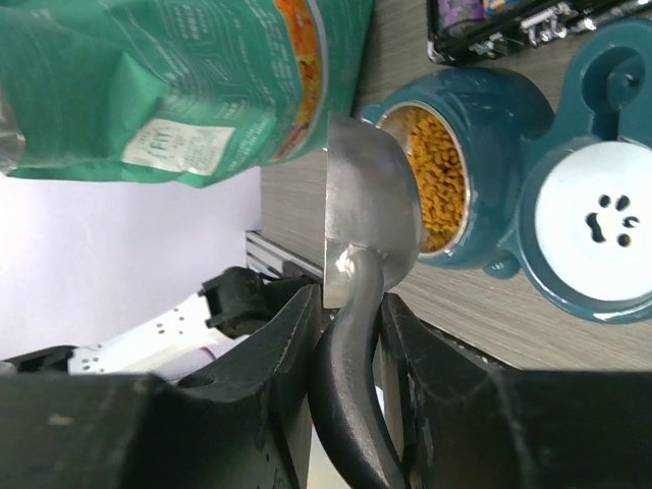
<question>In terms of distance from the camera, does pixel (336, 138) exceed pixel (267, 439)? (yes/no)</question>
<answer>Yes.</answer>
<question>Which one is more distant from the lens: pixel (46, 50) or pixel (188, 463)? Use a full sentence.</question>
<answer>Of pixel (46, 50) and pixel (188, 463), the one farther from the camera is pixel (46, 50).</answer>
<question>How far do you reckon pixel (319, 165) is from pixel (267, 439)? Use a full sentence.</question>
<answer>The vector from pixel (319, 165) to pixel (267, 439) has a length of 56.0 cm.</answer>
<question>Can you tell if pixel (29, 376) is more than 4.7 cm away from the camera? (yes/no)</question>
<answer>No.</answer>
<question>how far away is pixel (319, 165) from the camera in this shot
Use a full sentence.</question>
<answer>The camera is separated from pixel (319, 165) by 60.8 cm.</answer>
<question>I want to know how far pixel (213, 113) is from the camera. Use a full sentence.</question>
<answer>The image puts pixel (213, 113) at a depth of 31.5 cm.</answer>
